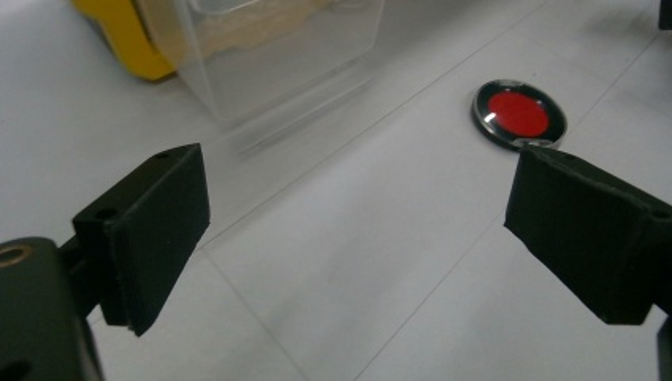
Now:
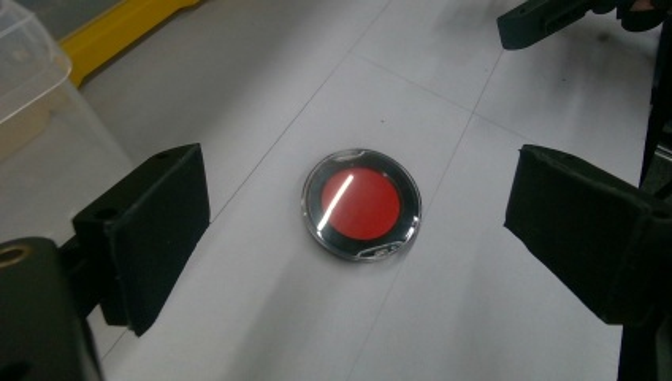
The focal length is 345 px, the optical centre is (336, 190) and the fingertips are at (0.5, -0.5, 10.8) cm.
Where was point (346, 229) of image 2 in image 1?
[506, 125]
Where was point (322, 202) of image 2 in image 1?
[488, 106]
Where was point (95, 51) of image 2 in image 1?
out of view
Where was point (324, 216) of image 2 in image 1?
[489, 114]
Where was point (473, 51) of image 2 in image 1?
[615, 46]
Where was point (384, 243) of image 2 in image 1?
[535, 140]
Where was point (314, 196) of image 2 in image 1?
[482, 101]
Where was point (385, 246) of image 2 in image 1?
[537, 141]
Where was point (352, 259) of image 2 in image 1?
[510, 143]
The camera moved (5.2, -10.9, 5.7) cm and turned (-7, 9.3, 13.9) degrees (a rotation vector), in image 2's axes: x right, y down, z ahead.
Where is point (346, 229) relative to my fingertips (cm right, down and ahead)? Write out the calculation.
Same point in image 1: (506, 125)
Lens distortion: small
Without the rotation = (506, 125) rotated by (7, -9.3, -13.9) degrees = (422, 54)
Shift in y = 54 - 229 = -175 px
Pixels from centre = 54 - 190 = -136 px
Depth = (focal length * move down - pixels from centre * move ahead) / shift = (345 * (-10.9) - (-136) * 5.7) / (-175) = (-3760.5 - (-775.2)) / (-175) = -2985.3 / (-175) = 17.1 cm
Right of the camera = (x - centre x) * depth / focal length = (346 - 336) * 17.1 / 345 = 0.5 cm
Down from the camera = (y - centre y) * depth / focal length = (229 - 190) * 17.1 / 345 = 1.9 cm
Offset = (right, down, depth) - fingertips = (0.5, 1.9, 17.1) - (0.5, -0.5, 10.8) = (0.0, 2.4, 6.3) cm
Is that point where the fingertips would close? no
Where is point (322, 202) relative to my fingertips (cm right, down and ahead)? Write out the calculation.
Same point in image 1: (488, 106)
Lens distortion: small
Without the rotation = (488, 106) rotated by (7, -9.3, -13.9) degrees = (402, 38)
Shift in y = 38 - 202 = -164 px
Pixels from centre = 38 - 190 = -152 px
Depth = (focal length * move down - pixels from centre * move ahead) / shift = (345 * (-10.9) - (-152) * 5.7) / (-164) = (-3760.5 - (-866.4)) / (-164) = -2894.1 / (-164) = 17.6 cm
Right of the camera = (x - centre x) * depth / focal length = (322 - 336) * 17.6 / 345 = -0.7 cm
Down from the camera = (y - centre y) * depth / focal length = (202 - 190) * 17.6 / 345 = 0.6 cm
Offset = (right, down, depth) - fingertips = (-0.7, 0.6, 17.6) - (0.5, -0.5, 10.8) = (-1.2, 1.1, 6.8) cm
Is that point where the fingertips would close? no
